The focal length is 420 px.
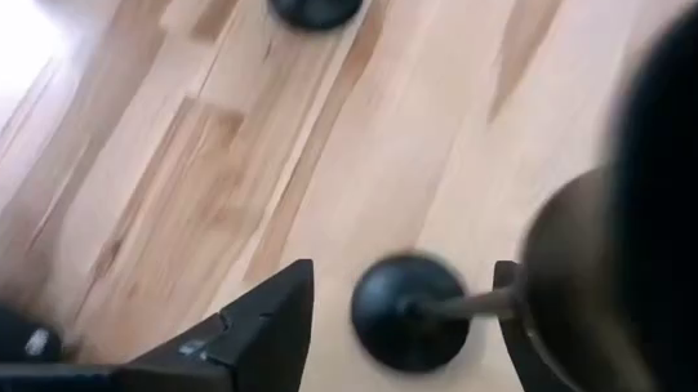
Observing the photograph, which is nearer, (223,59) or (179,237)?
(179,237)

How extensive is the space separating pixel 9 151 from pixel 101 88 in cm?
6.8

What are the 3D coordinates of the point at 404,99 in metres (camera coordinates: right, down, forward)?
(0.038, -0.065, 0.285)

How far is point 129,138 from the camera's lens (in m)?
0.276

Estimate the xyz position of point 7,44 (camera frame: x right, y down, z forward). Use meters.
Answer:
(-0.228, -0.101, 0.289)

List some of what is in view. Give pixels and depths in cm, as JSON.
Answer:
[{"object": "upright candle holder", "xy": [409, 310], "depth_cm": 24.4}]

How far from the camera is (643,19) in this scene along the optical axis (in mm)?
302

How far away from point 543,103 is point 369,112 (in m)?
0.122

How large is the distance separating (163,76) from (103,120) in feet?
0.156

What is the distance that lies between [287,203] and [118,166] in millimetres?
110

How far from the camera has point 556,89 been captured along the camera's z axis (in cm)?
28.9

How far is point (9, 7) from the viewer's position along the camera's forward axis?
294 mm

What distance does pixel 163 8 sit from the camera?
29.7 centimetres

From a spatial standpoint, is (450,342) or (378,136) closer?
(450,342)

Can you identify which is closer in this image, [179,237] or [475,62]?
[179,237]

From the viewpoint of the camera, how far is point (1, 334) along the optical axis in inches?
8.93

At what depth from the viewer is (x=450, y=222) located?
0.877ft

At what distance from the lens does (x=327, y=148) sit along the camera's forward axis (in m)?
0.277
